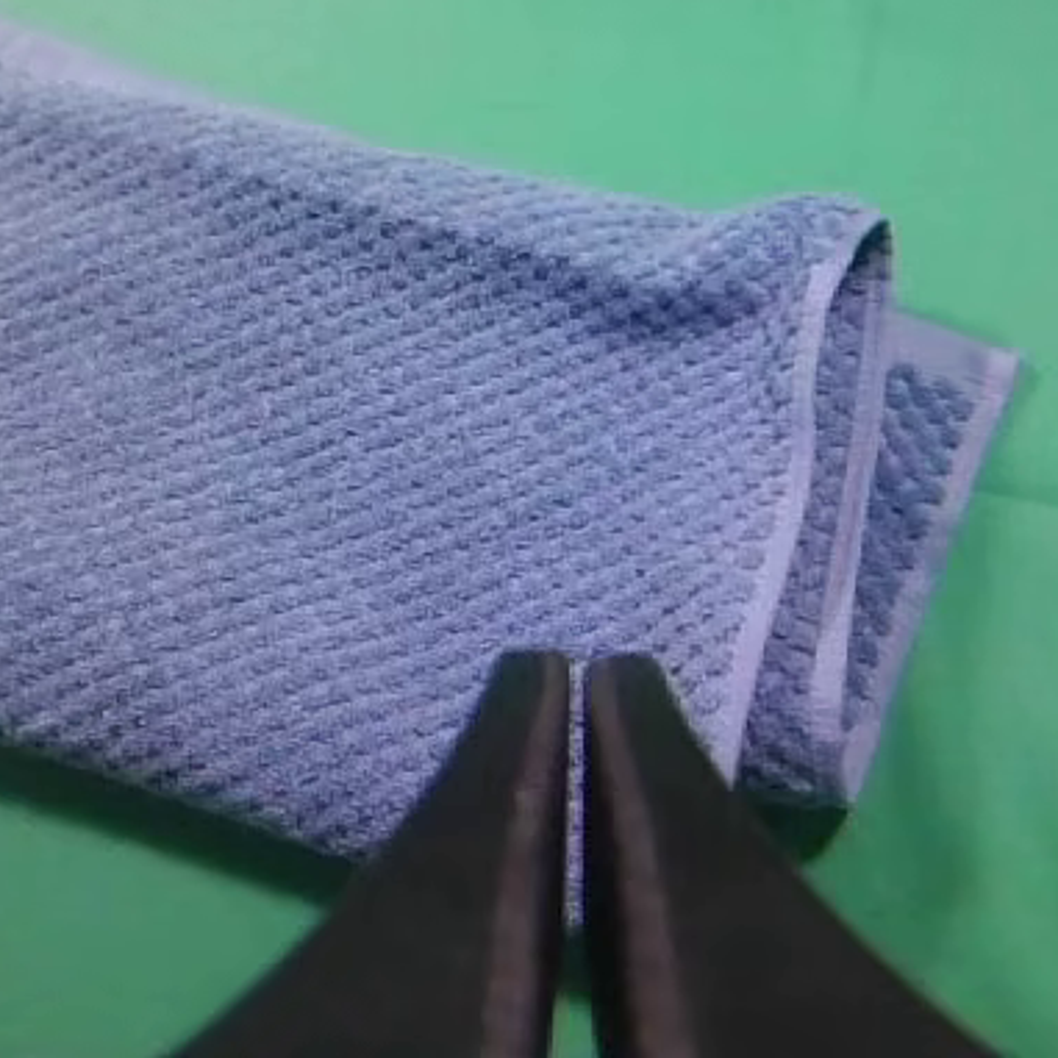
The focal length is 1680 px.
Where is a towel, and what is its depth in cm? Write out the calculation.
Position in the image: (240, 392)
Opposite edges: (214, 810), (364, 146)
Size in the image = √((364 − 214)² + (810 − 146)²) = 681 px
True size ≈ 19.9 cm
Depth = focal length × true size / size in the image = 1680 × 19.9 / 681 = 49.1 cm
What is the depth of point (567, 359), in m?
0.475
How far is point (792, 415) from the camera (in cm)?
43.8
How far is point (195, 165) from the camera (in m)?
0.511
